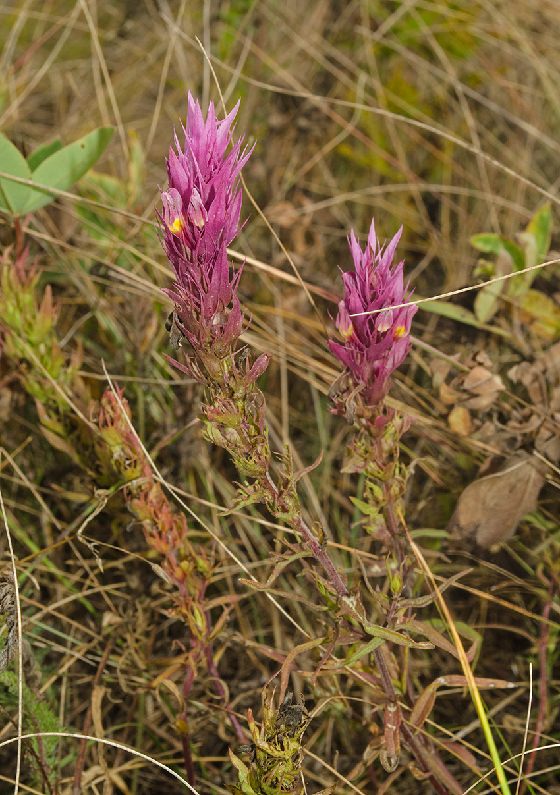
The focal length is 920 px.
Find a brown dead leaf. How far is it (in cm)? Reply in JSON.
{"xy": [497, 502], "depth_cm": 33.7}
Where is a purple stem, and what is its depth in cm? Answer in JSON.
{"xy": [222, 692], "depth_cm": 30.3}
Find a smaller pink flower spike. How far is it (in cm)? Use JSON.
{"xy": [379, 327], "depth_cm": 25.2}
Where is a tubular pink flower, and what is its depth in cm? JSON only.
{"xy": [205, 227], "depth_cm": 22.9}
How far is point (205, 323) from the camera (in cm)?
23.7
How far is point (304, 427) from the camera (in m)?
0.424
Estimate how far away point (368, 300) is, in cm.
25.4
